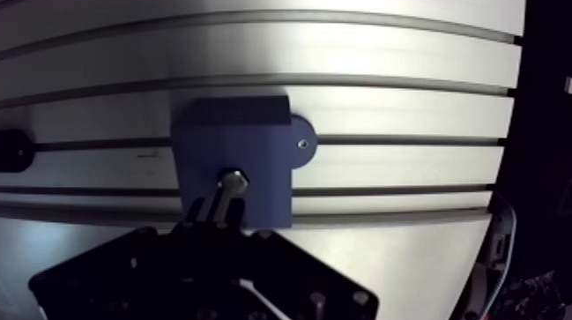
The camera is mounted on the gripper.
depth of point [513, 33] (cm): 23.5
measured depth of point [315, 223] (cm): 30.4
point [528, 187] or point [348, 131] farther away: point [528, 187]
point [63, 129] depth (from camera) (cm): 26.7
point [40, 195] camera distance (cm): 29.8
